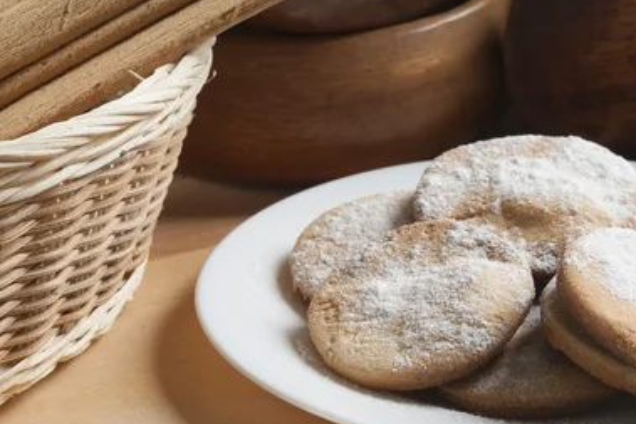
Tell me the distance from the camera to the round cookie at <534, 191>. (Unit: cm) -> Close to 59.2 centimetres.
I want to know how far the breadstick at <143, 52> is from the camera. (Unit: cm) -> Roughly 56.1 centimetres.
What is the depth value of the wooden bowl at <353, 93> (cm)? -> Maybe 68.2 centimetres.
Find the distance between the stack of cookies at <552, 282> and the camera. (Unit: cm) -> It's roughly 55.6 centimetres from the lens.
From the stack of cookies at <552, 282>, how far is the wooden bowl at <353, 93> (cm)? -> My estimate is 15.2 centimetres.
